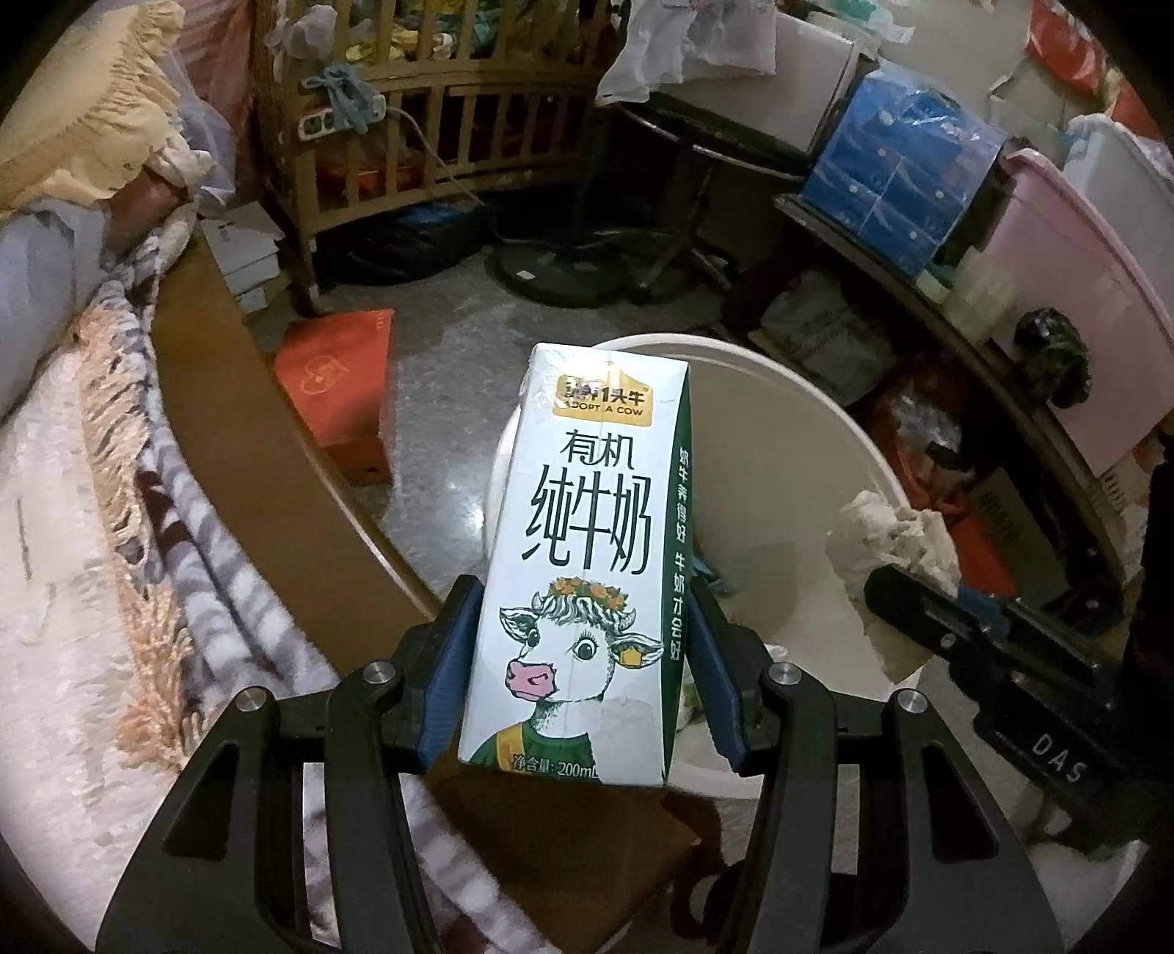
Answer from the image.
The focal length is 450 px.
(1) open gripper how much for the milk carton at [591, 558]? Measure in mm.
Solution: 47 millimetres
